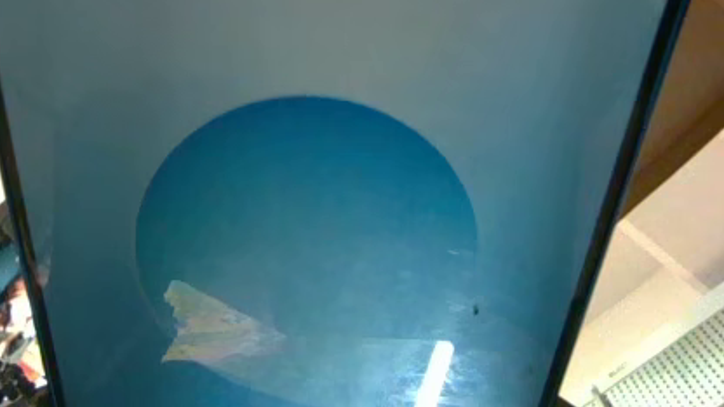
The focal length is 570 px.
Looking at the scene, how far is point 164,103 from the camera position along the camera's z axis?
0.068m

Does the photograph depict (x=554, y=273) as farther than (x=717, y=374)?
No

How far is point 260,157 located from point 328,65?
1.4 centimetres

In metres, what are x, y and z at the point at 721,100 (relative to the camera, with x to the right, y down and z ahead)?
(0.545, -0.158, 0.919)

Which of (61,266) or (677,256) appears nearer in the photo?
(61,266)

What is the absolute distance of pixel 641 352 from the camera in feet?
7.572

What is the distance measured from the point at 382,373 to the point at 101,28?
0.061m

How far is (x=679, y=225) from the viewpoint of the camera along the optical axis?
6.845ft

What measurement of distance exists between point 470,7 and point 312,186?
0.093 ft

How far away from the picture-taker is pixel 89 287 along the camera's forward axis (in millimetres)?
77

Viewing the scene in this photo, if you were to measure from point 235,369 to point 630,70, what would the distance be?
0.066 meters

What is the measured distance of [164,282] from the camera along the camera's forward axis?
77mm

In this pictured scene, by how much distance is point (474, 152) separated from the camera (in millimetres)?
72

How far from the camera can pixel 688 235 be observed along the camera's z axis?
6.849 ft

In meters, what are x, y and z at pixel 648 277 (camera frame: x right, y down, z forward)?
(1.144, 0.300, 2.380)

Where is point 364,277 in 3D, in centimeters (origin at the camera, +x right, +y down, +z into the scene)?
(0.0, 1.0, 7.8)

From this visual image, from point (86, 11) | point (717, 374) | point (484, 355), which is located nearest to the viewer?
point (86, 11)

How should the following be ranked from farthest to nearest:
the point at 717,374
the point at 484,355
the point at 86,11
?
the point at 717,374
the point at 484,355
the point at 86,11

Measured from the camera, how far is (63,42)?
0.064 m

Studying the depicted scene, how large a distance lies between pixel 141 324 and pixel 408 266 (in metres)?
0.039

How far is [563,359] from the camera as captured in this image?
85mm

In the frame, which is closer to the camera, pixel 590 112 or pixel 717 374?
pixel 590 112

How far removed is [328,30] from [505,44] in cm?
2.1
